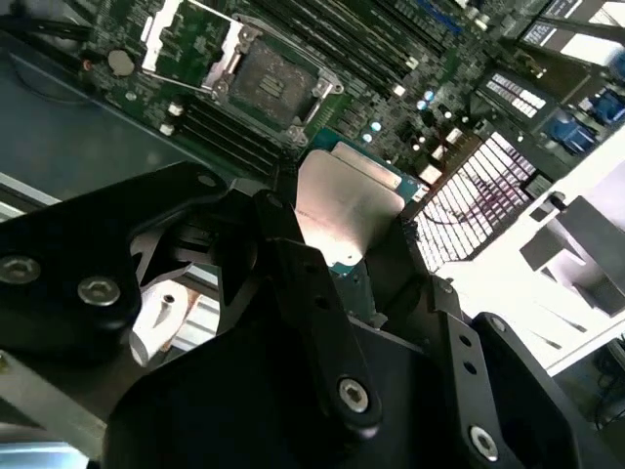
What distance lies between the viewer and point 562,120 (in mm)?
221

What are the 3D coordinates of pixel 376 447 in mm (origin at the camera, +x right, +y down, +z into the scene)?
(11, 35, 62)

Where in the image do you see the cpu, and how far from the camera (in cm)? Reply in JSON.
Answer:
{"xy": [346, 210], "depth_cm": 14.7}

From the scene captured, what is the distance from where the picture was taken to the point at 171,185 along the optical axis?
98 mm

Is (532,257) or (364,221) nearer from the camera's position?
(364,221)

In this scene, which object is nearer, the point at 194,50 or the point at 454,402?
the point at 454,402

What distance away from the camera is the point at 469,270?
24.2 centimetres

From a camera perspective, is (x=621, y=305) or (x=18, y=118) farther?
(x=621, y=305)

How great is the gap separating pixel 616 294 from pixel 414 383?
1.567ft

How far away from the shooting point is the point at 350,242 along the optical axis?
0.15m

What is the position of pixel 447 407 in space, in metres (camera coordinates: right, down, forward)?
(0.026, 0.033, 0.072)

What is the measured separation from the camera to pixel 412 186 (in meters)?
0.14

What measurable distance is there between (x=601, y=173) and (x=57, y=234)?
0.774ft

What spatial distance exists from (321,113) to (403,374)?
0.943ft

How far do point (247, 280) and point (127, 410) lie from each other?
1.78 inches

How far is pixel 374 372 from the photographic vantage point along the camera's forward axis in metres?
0.08

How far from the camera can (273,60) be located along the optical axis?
0.31m

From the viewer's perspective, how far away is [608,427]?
2120 millimetres
